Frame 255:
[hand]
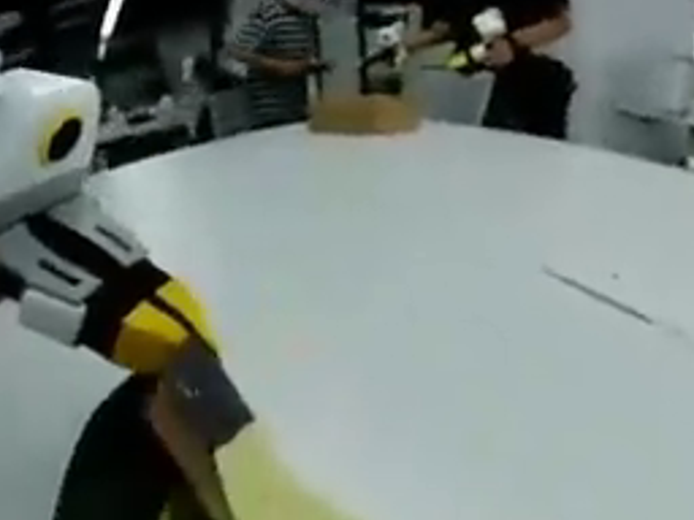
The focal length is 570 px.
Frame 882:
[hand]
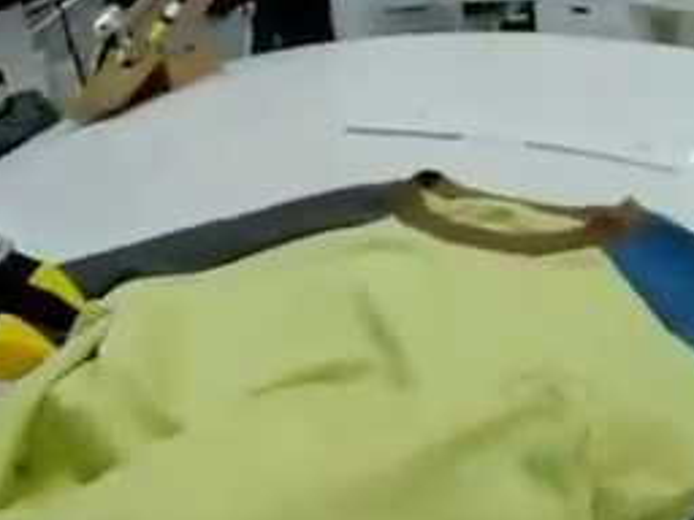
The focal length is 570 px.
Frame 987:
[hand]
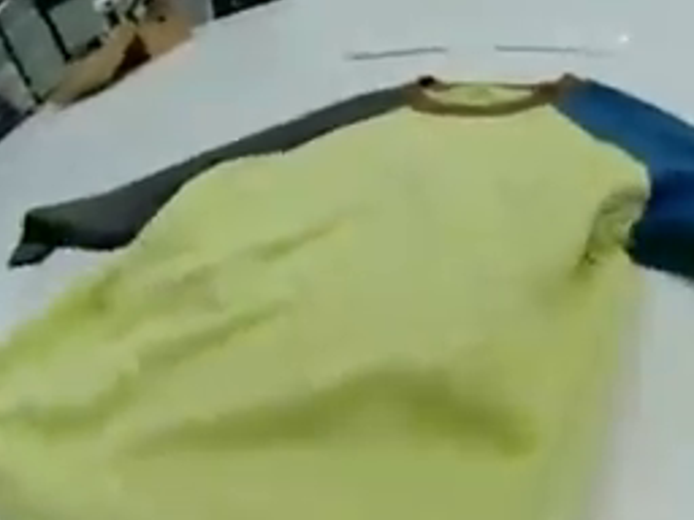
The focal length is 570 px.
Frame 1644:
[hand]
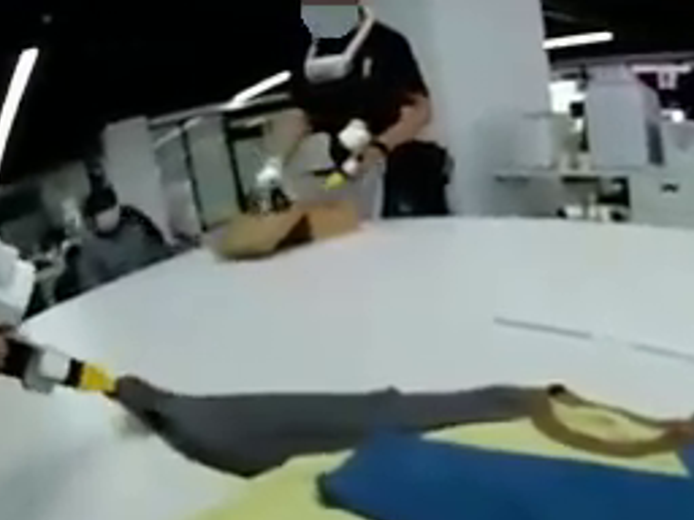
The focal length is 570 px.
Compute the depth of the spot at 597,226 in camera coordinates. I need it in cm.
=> 104.9 cm
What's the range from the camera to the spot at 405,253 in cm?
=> 108.3 cm
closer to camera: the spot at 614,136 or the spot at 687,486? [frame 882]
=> the spot at 687,486
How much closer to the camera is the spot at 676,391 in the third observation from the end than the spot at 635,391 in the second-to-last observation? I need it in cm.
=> 2.6 cm
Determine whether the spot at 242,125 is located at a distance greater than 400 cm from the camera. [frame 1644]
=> yes
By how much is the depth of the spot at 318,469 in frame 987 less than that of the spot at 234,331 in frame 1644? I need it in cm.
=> 62.6 cm
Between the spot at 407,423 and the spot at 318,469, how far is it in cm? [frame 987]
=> 3.4 cm
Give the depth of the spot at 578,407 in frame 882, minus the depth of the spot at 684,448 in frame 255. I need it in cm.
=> -12.0 cm
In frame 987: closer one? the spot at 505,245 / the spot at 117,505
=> the spot at 117,505
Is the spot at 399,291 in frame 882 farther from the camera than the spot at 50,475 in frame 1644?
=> no
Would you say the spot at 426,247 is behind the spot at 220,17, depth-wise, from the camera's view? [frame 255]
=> no
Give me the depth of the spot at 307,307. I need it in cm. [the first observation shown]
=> 47.6 cm
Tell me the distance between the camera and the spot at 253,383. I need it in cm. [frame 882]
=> 21.4 cm
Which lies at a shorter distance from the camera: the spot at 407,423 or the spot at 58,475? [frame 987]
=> the spot at 407,423
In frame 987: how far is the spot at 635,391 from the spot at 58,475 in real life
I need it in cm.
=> 24.0 cm
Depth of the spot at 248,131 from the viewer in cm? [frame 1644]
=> 533.2 cm
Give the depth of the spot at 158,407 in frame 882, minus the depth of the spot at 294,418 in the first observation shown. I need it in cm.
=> -12.3 cm
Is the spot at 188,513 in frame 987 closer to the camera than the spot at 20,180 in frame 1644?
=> yes
